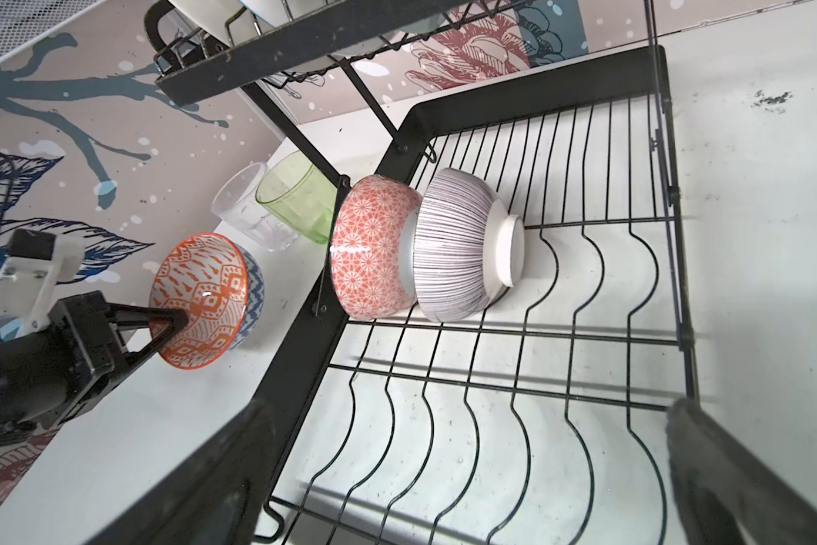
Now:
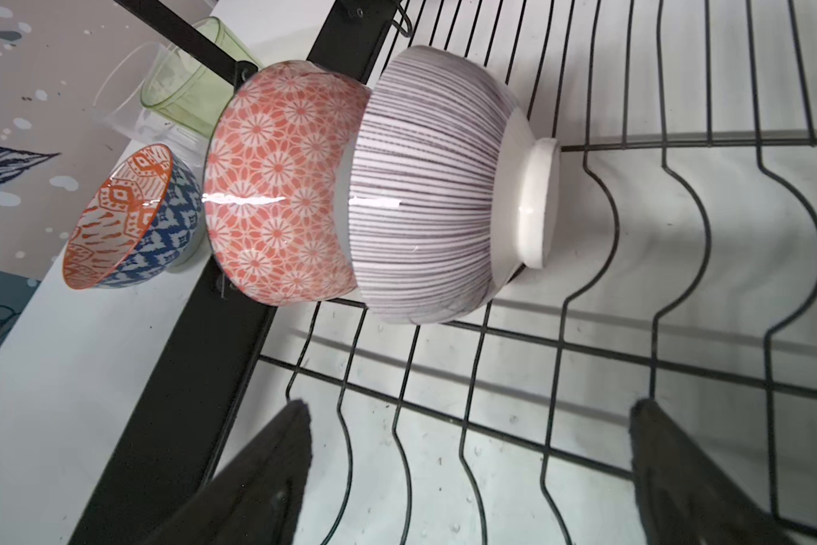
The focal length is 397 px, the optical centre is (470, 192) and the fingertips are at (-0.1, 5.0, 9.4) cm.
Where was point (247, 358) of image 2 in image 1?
[322, 365]
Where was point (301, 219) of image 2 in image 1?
[381, 255]
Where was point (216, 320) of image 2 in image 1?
[309, 332]
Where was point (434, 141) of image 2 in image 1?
[457, 210]
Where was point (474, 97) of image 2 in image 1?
[476, 192]
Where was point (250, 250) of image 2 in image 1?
[352, 272]
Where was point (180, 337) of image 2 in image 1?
[285, 349]
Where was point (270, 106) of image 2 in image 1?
[368, 196]
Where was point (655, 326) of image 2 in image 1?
[574, 317]
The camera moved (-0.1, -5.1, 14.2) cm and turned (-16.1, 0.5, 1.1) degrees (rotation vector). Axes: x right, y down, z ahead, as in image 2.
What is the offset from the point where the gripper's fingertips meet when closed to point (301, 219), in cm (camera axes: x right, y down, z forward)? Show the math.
In image 1: (381, 255)
Lens distortion: small
With the camera's turn undone = (381, 255) rotated by (16.1, -0.5, -1.1) degrees = (378, 144)
Shift in x = 378 − 301 = 77 px
Pixels from centre = 378 − 470 = -92 px
Depth = (focal length × move right − pixels from centre × move ahead) / shift = (397 × (-0.1) − (-92) × 14.2) / 77 = (-39.7 − (-1306.4)) / 77 = 1266.7 / 77 = 16.5 cm
Right of the camera = (x − centre x) × depth / focal length = (301 − 470) × 16.5 / 397 = -7.0 cm
Down from the camera = (y − centre y) × depth / focal length = (219 − 192) × 16.5 / 397 = 1.1 cm
From the fingertips = (right, down, depth) − fingertips = (-7.0, 1.1, 16.5) − (-0.1, 5.0, 9.4) = (-6.9, -3.9, 7.1) cm
Between the fingers? no
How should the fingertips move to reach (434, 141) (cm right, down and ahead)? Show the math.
In image 1: (457, 210)
Lens distortion: small, but non-square pixels can throw off triangulation
Depth ≈ 12.7 cm
Right of the camera = (x − centre x) × depth / focal length = (434 − 470) × 12.7 / 397 = -1.2 cm
Down from the camera = (y − centre y) × depth / focal length = (141 − 192) × 12.7 / 397 = -1.6 cm
From the fingertips = (right, down, depth) − fingertips = (-1.2, -1.6, 12.7) − (-0.1, 5.0, 9.4) = (-1.1, -6.6, 3.3) cm
Between the fingers? no
